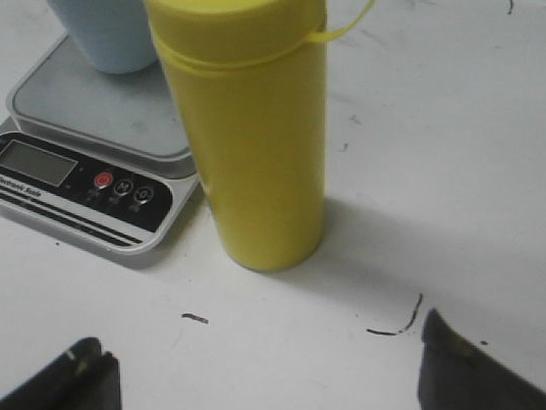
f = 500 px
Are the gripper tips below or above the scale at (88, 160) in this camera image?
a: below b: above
a
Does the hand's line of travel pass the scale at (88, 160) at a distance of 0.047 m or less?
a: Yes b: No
b
